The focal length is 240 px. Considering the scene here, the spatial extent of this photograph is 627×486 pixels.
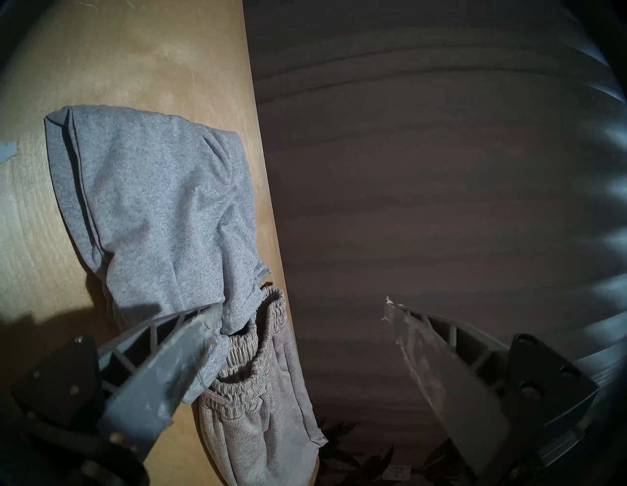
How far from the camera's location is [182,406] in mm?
199

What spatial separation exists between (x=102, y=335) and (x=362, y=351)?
1067 millimetres

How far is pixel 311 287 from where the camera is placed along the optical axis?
3.361ft

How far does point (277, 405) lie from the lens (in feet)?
1.041

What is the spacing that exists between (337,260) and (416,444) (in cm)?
118.8

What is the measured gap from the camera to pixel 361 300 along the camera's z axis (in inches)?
38.48

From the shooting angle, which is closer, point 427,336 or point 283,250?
point 427,336

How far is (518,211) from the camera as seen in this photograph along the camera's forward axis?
2.446ft

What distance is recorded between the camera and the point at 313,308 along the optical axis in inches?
41.18

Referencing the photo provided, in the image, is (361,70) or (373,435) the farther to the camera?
(373,435)

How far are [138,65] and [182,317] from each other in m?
0.220

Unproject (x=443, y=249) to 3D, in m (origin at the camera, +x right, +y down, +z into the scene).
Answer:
(0.495, 0.031, 0.846)

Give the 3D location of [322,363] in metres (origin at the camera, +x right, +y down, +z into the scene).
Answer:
(0.065, 0.586, 1.113)

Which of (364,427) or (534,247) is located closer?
(534,247)

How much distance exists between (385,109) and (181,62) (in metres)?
0.735

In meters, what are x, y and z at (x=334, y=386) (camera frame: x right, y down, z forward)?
(0.130, 0.720, 1.134)

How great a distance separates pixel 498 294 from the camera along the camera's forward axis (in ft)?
2.721

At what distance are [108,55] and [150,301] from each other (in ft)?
0.621

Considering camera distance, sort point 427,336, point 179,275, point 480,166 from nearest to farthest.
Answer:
point 427,336 → point 179,275 → point 480,166

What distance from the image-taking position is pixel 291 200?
94.8 cm

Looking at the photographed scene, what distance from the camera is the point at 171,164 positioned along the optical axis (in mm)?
187

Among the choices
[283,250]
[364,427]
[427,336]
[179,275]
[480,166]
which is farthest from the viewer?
[364,427]

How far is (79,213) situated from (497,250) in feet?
3.512
